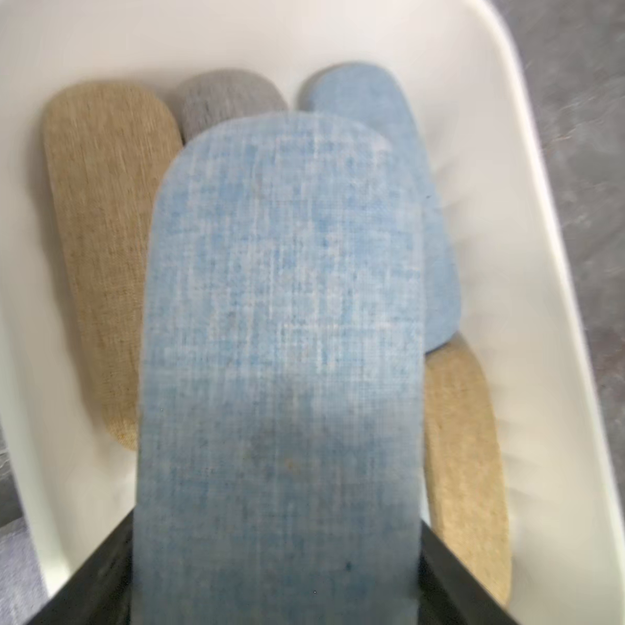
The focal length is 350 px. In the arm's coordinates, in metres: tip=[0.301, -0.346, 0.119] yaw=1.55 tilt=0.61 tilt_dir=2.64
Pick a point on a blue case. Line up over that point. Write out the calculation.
Blue case: pixel (279, 324)
Where the gripper would land: (272, 514)
Error right in the image ≈ -0.008 m
Error up in the image ≈ 0.047 m
Image right, in the arm's axes = (cos(yaw), sin(yaw)) = (cos(1.55), sin(1.55)) = (0.021, 1.000)
Image up, in the arm's axes = (-sin(yaw), cos(yaw)) = (-1.000, 0.021)
Move = error right × image right + error up × image up = -0.008 × (0.021, 1.000) + 0.047 × (-1.000, 0.021) = (-0.047, -0.007) m
Target = tip + move = (0.301, -0.346) + (-0.047, -0.007) = (0.254, -0.353) m
Length of the move = √((-0.047)² + (-0.007)²) = 0.048 m
Already lined up (within 0.02 m)? 0.048 ≥ 0.02, so no
